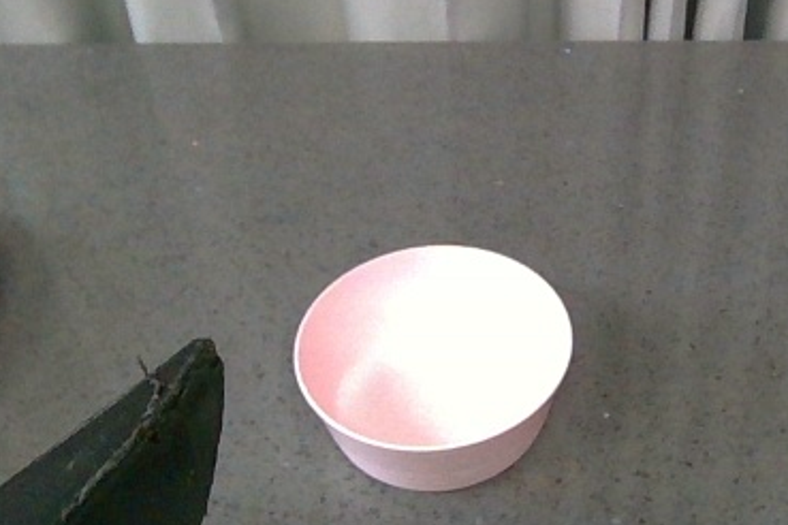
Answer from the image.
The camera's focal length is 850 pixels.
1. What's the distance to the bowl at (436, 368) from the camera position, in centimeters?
It's roughly 41.5 centimeters from the lens.
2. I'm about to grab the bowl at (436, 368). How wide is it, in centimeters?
It measures about 11.8 centimeters.
